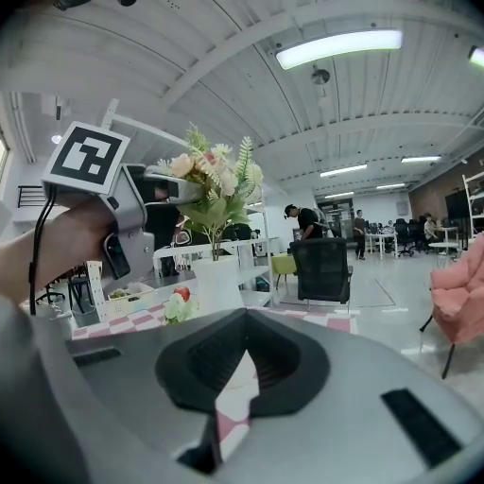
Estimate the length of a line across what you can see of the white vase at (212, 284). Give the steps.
Real size ≈ 6.2 cm
Edge pixels: (198, 287), (237, 281)
Size in pixels = √((237 − 198)² + (287 − 281)²) = 39 px
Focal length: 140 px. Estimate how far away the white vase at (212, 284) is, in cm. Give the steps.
Depth = focal length × real size ÷ size in pixels = 140 × 6.2 ÷ 39 = 22.3 cm
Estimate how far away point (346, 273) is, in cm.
107.6
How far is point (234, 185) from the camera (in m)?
0.218
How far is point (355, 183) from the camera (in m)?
4.429
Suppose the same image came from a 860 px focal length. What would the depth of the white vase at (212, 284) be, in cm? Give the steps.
Depth = focal length × real size ÷ size in pixels = 860 × 6.2 ÷ 39 = 136.7 cm
